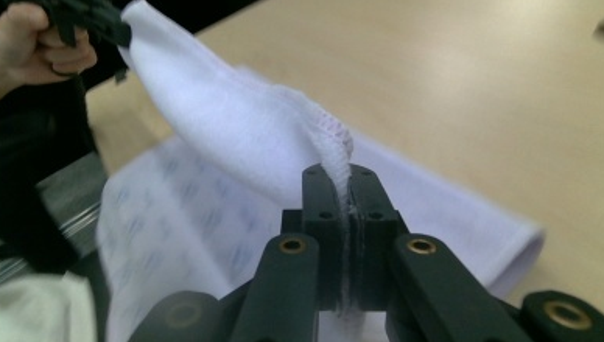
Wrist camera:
Is point column 466, row 179 nearer the camera than point column 41, row 140, or is it the reverse? Use a full sentence.
The nearer to the camera, of point column 466, row 179 and point column 41, row 140, is point column 466, row 179.
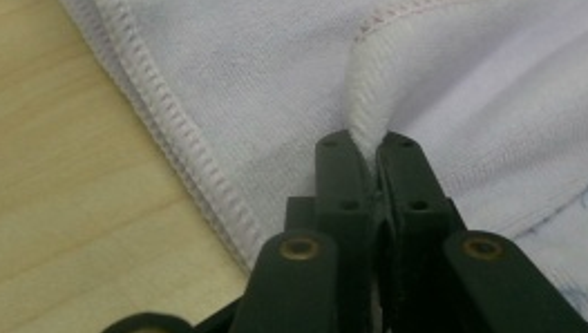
Is point column 244, row 262 nearer the camera than point column 396, row 81, or is it the reverse? Use a full sentence.
The nearer to the camera, of point column 244, row 262 and point column 396, row 81, is point column 244, row 262.
